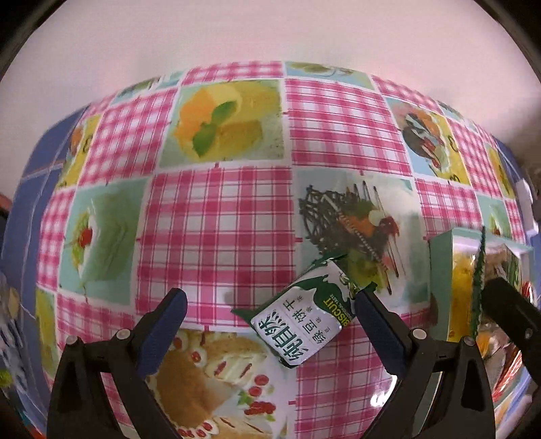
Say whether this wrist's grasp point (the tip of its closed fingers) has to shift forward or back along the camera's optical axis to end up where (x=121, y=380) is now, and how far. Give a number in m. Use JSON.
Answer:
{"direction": "back", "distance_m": 0.092}

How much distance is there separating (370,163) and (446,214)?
0.333 feet

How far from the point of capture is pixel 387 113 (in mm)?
184

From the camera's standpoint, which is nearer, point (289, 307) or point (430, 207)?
point (289, 307)

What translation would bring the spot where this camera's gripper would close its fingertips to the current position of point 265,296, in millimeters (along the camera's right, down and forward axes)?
(-3, 10, 8)

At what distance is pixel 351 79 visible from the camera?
0.196 meters

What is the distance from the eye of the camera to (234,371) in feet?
0.403

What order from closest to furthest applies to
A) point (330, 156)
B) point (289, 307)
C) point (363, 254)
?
point (289, 307) < point (363, 254) < point (330, 156)

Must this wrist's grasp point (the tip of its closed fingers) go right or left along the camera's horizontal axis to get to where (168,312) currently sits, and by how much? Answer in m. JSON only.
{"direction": "left", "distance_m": 0.048}

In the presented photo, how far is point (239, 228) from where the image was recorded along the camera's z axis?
152mm

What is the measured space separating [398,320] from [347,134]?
0.166 m

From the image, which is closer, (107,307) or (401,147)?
(107,307)

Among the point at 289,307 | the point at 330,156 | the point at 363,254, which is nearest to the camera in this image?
the point at 289,307

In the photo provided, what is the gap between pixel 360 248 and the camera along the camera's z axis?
0.486 ft

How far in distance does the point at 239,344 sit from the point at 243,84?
0.828 ft

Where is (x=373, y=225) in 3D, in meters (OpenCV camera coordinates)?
(0.083, -0.005, 0.153)

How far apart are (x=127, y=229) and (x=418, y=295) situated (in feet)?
0.841

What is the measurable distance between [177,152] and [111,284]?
0.135m

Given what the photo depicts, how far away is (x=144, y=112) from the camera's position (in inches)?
7.27

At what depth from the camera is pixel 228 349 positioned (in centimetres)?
12.8

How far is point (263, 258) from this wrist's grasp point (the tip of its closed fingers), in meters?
0.023

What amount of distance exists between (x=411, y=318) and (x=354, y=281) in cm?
6.6

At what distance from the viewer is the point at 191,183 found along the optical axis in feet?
0.530

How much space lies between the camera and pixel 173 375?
0.393ft

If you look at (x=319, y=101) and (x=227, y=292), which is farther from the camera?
(x=319, y=101)

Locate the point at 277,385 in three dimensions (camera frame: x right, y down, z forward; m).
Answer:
(0.005, 0.110, 0.120)

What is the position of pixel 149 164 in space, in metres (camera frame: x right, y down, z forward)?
(-0.115, -0.064, 0.168)
